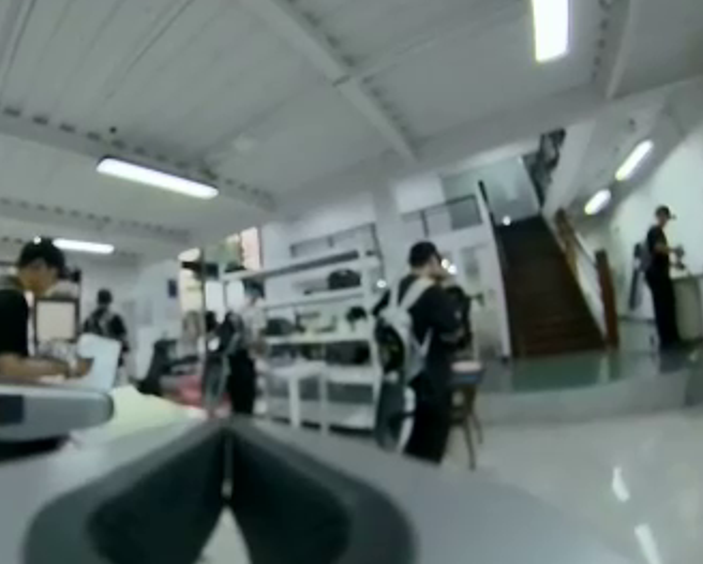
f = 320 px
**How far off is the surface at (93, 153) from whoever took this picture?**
2.02 m

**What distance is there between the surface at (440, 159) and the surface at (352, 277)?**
1.59 m

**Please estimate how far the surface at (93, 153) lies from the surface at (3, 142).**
0.91 m

